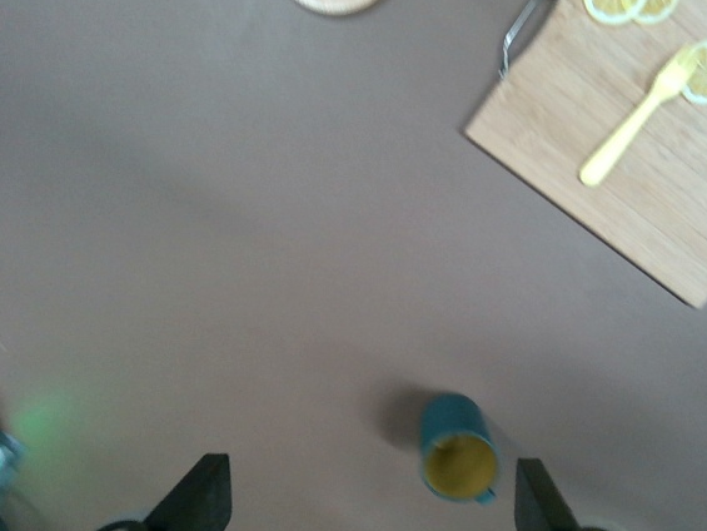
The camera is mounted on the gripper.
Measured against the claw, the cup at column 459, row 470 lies right.
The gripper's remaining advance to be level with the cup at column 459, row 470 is 36.1 cm.
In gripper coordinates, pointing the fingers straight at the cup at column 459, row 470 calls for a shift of 7.1 cm right and 15.8 cm down.
